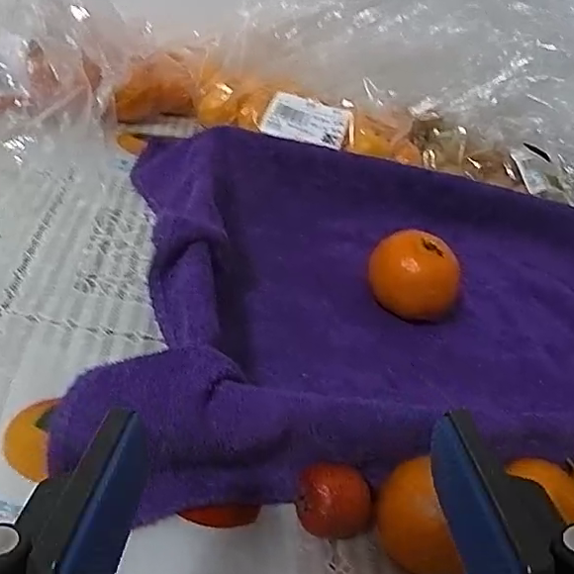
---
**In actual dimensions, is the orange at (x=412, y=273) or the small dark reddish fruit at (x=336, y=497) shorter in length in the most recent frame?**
the small dark reddish fruit

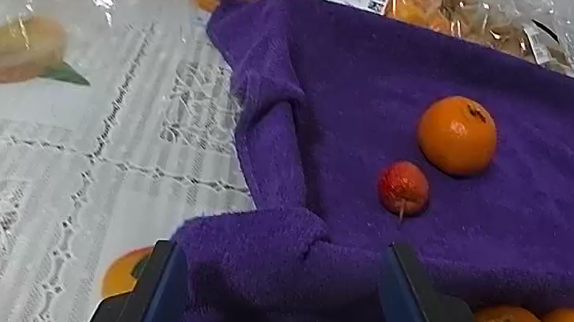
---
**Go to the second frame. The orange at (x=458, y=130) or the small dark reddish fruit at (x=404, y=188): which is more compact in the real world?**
the small dark reddish fruit

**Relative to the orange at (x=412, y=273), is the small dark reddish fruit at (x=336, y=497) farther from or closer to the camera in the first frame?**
closer

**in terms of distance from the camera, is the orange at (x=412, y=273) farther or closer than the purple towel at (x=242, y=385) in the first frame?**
farther

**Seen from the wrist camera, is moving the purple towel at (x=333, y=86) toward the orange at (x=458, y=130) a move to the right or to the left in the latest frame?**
right

